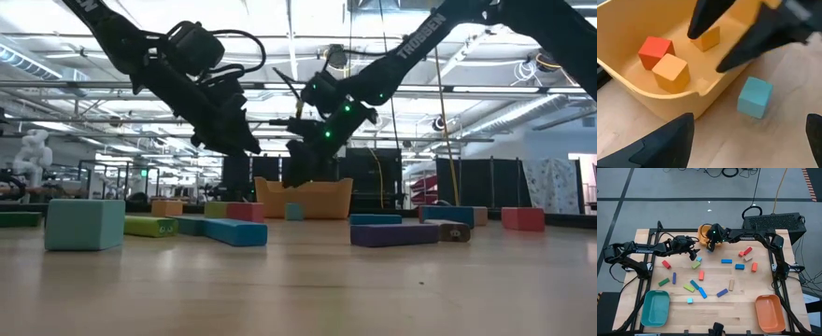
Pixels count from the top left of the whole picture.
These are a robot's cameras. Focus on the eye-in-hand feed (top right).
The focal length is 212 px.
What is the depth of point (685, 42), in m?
0.293
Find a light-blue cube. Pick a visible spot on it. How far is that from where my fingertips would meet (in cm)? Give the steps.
Where the fingertips would meet: at (750, 126), depth: about 11.0 cm
Light-blue cube: at (753, 97), depth: about 21.5 cm
Forward = object depth - fingertip depth = 21.5 - 11.0 = 10.5 cm
Right of the fingertips: about 1.3 cm
Down from the fingertips: about -1.1 cm
Total distance = sqrt(forward^2 + right^2 + down^2) = sqrt(10.5^2 + 1.3^2 + (-1.1)^2) = 10.6 cm
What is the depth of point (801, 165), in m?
0.209
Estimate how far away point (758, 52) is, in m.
0.179
